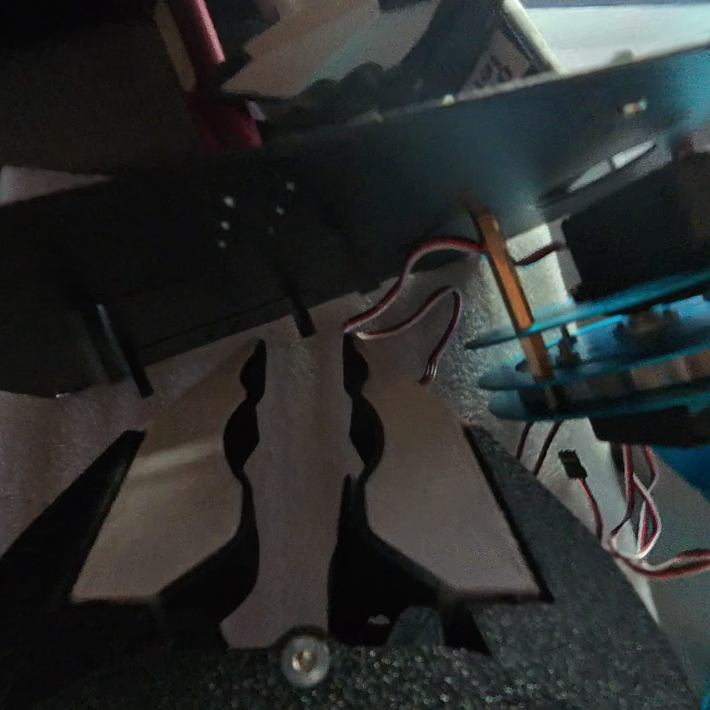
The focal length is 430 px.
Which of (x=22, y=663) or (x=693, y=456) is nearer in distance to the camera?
(x=22, y=663)

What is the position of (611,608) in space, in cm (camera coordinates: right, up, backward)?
(3.5, -3.6, -6.2)

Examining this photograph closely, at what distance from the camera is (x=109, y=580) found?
0.058 metres

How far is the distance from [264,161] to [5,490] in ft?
0.497

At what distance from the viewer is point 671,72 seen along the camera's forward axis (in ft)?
0.314

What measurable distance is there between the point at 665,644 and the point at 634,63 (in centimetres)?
9.2

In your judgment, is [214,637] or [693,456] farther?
[693,456]

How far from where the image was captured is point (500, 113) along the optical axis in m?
0.079

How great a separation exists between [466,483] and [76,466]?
5.46 inches

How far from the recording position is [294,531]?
0.162 metres

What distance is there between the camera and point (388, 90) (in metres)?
0.217

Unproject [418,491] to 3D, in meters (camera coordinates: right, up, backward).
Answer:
(0.011, -0.025, -0.079)

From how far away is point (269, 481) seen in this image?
0.166 meters

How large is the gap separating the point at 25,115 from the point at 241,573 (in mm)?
235

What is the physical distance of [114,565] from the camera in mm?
60

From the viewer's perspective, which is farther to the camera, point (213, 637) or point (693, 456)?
point (693, 456)

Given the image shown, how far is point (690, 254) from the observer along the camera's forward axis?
0.470 feet
